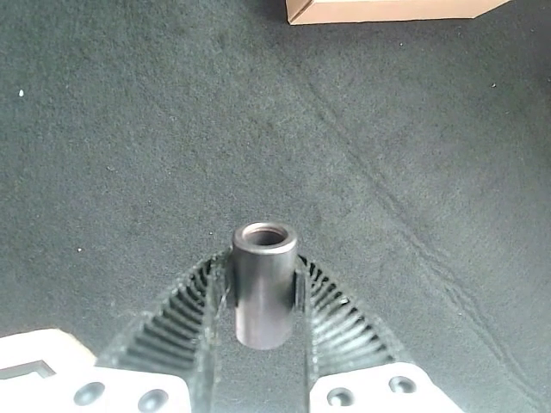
ok so the spot at <305, 24> and the sleeve at <265, 285>, which one is further away from the camera in this shot The spot at <305, 24> is the more distant one.
camera distance: the spot at <303, 178> less than the spot at <122, 161>? Answer yes or no. No.
What is the true 3D distance from the spot at <122, 161> to the sleeve at <265, 285>? My estimate is 16.1cm.
